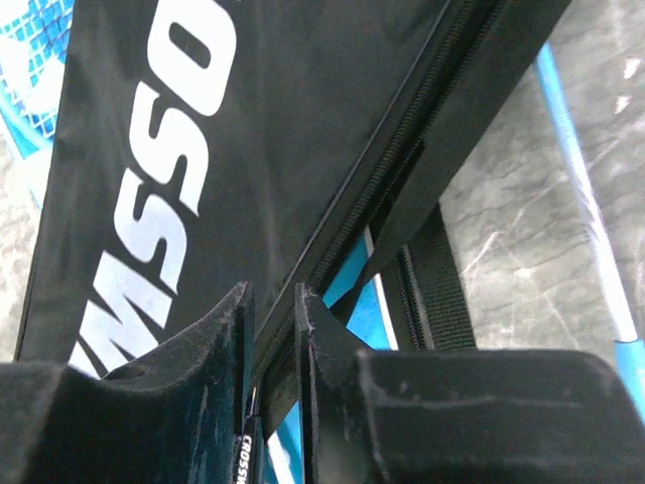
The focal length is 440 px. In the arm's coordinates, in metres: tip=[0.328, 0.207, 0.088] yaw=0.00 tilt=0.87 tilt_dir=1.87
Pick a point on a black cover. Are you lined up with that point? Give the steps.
Black cover: pixel (295, 95)
Where the gripper would land, going straight down: (317, 276)
Error right in the image ~ -0.010 m
Error up in the image ~ 0.080 m
Image right, in the arm's axes = (cos(yaw), sin(yaw)) = (cos(0.00), sin(0.00)) = (1.000, 0.000)
Image up, in the arm's axes = (-sin(yaw), cos(yaw)) = (0.000, 1.000)
Move = error right * image right + error up * image up = -0.010 * (1.000, 0.000) + 0.080 * (0.000, 1.000) = (-0.010, 0.080) m
Target = tip + move = (0.328, 0.207) + (-0.010, 0.080) = (0.318, 0.287) m
Distance to move = sqrt((-0.010)**2 + 0.080**2) = 0.081 m
Lined up (within 0.02 m)? 0.081 >= 0.02, so no
